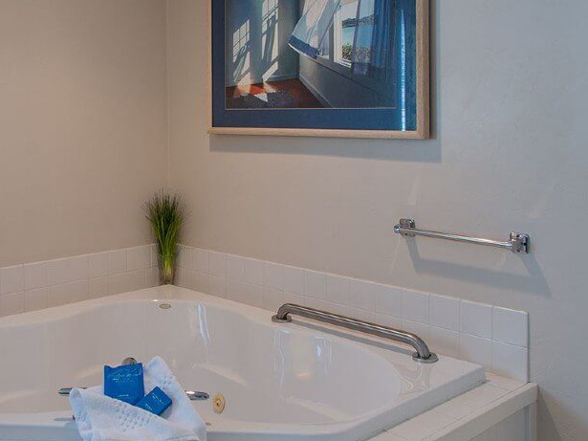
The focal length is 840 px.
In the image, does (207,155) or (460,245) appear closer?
(460,245)

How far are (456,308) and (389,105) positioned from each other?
663mm

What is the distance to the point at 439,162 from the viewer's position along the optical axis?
8.62 ft

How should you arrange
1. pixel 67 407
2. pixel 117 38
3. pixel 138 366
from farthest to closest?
1. pixel 117 38
2. pixel 67 407
3. pixel 138 366

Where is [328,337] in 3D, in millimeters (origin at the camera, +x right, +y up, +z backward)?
(106, -375, -2706)

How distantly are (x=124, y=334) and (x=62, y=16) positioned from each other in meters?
1.20

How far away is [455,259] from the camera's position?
2.61 metres

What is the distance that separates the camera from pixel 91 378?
2962 mm

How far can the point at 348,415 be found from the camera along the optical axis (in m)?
2.56

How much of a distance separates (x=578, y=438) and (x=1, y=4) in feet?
7.58

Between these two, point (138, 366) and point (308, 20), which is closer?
point (138, 366)

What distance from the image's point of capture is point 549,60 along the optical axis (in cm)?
237

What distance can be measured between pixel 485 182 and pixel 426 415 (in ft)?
2.40

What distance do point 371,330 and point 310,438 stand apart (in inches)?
30.8

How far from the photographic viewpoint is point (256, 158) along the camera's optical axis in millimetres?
3162

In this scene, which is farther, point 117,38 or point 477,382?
point 117,38

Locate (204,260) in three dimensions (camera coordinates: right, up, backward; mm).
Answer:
(-371, -165, -3405)

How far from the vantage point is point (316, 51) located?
9.46 ft

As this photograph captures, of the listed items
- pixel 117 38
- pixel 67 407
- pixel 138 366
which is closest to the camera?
pixel 138 366

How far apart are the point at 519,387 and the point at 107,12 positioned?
202 cm

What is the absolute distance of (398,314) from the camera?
108 inches

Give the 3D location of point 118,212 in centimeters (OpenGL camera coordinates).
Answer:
(-71, 3, -332)

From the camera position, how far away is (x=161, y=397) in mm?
2045
